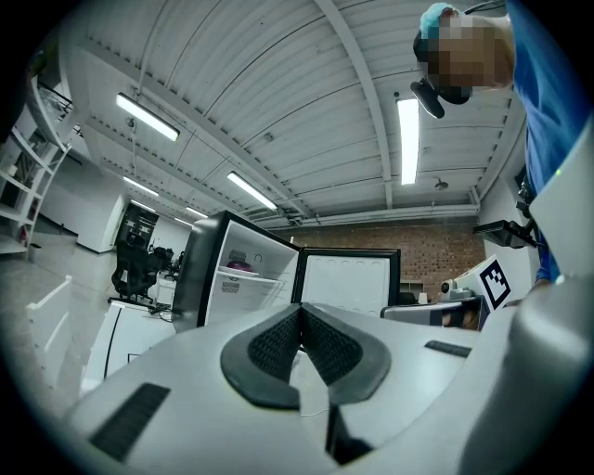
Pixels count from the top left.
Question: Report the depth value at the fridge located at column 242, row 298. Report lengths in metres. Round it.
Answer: ~0.6 meters

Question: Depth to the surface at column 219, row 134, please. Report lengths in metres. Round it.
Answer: ~1.7 meters

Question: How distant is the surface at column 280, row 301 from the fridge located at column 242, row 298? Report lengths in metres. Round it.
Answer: ~0.2 meters

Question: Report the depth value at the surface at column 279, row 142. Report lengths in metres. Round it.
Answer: ~1.8 meters

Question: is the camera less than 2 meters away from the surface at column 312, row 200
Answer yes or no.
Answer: no

